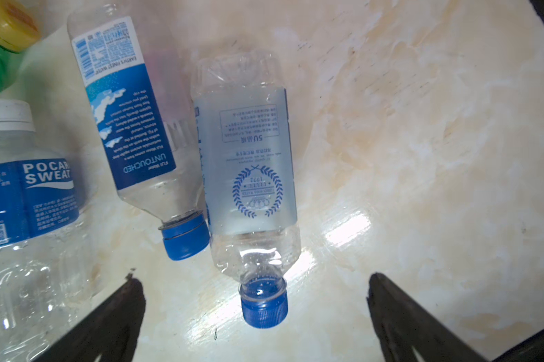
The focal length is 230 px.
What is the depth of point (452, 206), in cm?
18.1
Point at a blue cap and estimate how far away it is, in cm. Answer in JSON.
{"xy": [186, 235], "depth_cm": 15.2}
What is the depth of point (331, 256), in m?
0.188
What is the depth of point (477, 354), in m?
0.056
